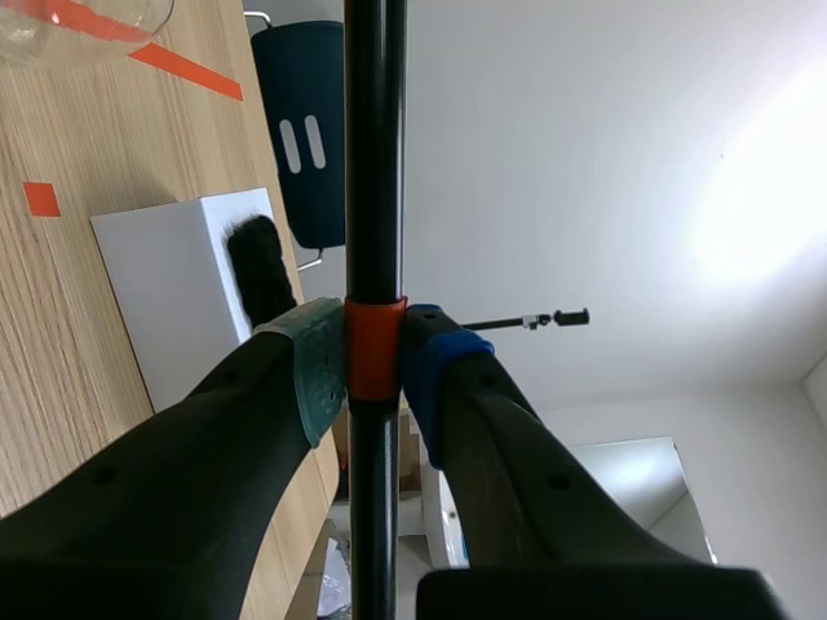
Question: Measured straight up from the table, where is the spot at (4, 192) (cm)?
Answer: 0.0 centimeters

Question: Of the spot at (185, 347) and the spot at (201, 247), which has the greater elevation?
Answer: the spot at (201, 247)

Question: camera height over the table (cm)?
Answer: 23.1 centimeters

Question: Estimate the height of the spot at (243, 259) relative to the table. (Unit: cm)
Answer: 8.3 centimeters

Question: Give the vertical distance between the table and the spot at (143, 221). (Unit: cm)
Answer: 3.7 centimeters

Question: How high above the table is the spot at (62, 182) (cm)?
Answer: 0.0 centimeters

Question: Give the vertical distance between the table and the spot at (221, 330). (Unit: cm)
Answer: 6.8 centimeters

